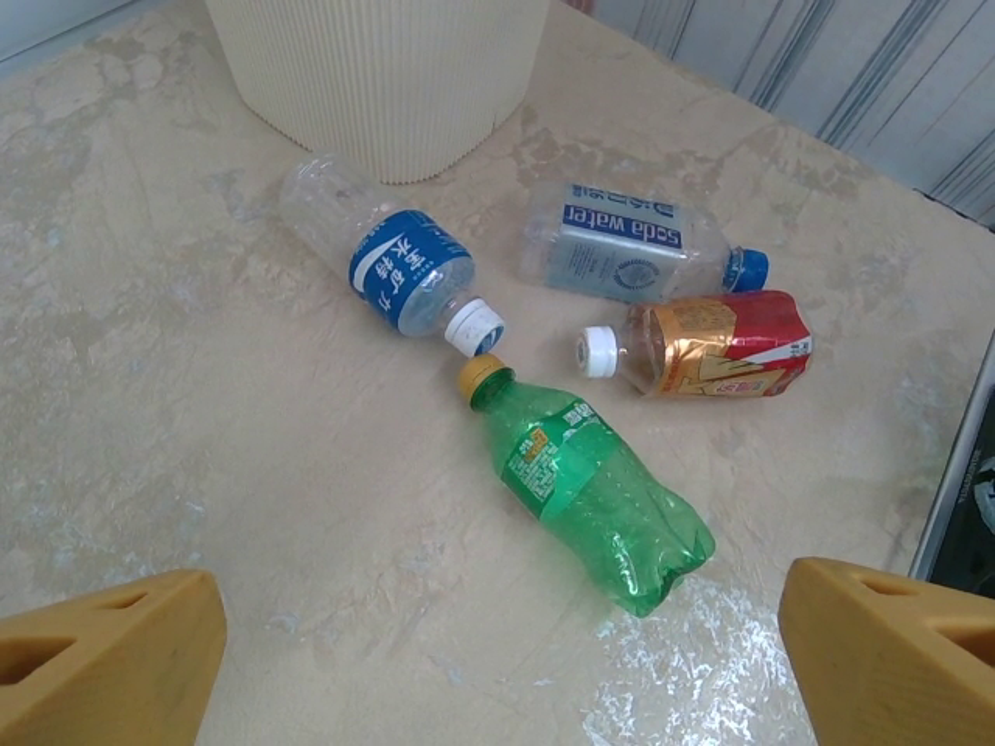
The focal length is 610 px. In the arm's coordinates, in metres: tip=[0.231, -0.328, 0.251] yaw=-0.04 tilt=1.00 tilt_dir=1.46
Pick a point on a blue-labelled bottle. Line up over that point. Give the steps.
Blue-labelled bottle: pixel (389, 264)
Where the gripper would land: (438, 685)
Gap right in the image ≈ -0.041 m
Gap up in the image ≈ 0.206 m
Image right, in the arm's axes = (cos(yaw), sin(yaw)) = (cos(-0.04), sin(-0.04)) = (0.999, -0.040)
Image up, in the arm's axes = (-sin(yaw), cos(yaw)) = (0.040, 0.999)
Move = gap right × image right + gap up × image up = -0.041 × (0.999, -0.040) + 0.206 × (0.040, 0.999) = (-0.033, 0.207) m
Goal = tip + move = (0.231, -0.328) + (-0.033, 0.207) = (0.198, -0.121) m
Distance to move = √((-0.033)² + 0.207²) = 0.210 m
Lined up before the move (within 0.02 m)? 0.210 ≥ 0.02, so no
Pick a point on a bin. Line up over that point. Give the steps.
Bin: pixel (373, 78)
Where the gripper would land: (438, 685)
Gap right in the image ≈ -0.060 m
Gap up in the image ≈ 0.312 m
Image right, in the arm's axes = (cos(yaw), sin(yaw)) = (cos(-0.04), sin(-0.04)) = (0.999, -0.040)
Image up, in the arm's axes = (-sin(yaw), cos(yaw)) = (0.040, 0.999)
Move = gap right × image right + gap up × image up = -0.060 × (0.999, -0.040) + 0.312 × (0.040, 0.999) = (-0.047, 0.314) m
Goal = tip + move = (0.231, -0.328) + (-0.047, 0.314) = (0.184, -0.014) m
Distance to move = √((-0.047)² + 0.314²) = 0.317 m
Lined up before the move (within 0.02 m)? 0.317 ≥ 0.02, so no
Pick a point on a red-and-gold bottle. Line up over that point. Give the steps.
Red-and-gold bottle: pixel (706, 345)
Where the gripper would land: (438, 685)
Gap right in the image ≈ 0.139 m
Gap up in the image ≈ 0.170 m
Image right, in the arm's axes = (cos(yaw), sin(yaw)) = (cos(-0.04), sin(-0.04)) = (0.999, -0.040)
Image up, in the arm's axes = (-sin(yaw), cos(yaw)) = (0.040, 0.999)
Move = gap right × image right + gap up × image up = 0.139 × (0.999, -0.040) + 0.170 × (0.040, 0.999) = (0.146, 0.164) m
Goal = tip + move = (0.231, -0.328) + (0.146, 0.164) = (0.377, -0.164) m
Distance to move = √(0.146² + 0.164²) = 0.220 m
Lined up before the move (within 0.02 m)? 0.220 ≥ 0.02, so no
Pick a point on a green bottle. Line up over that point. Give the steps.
Green bottle: pixel (599, 482)
Where the gripper would land: (438, 685)
Gap right in the image ≈ 0.071 m
Gap up in the image ≈ 0.085 m
Image right, in the arm's axes = (cos(yaw), sin(yaw)) = (cos(-0.04), sin(-0.04)) = (0.999, -0.040)
Image up, in the arm's axes = (-sin(yaw), cos(yaw)) = (0.040, 0.999)
Move = gap right × image right + gap up × image up = 0.071 × (0.999, -0.040) + 0.085 × (0.040, 0.999) = (0.074, 0.082) m
Goal = tip + move = (0.231, -0.328) + (0.074, 0.082) = (0.305, -0.246) m
Distance to move = √(0.074² + 0.082²) = 0.110 m
Lined up before the move (within 0.02 m)? 0.110 ≥ 0.02, so no
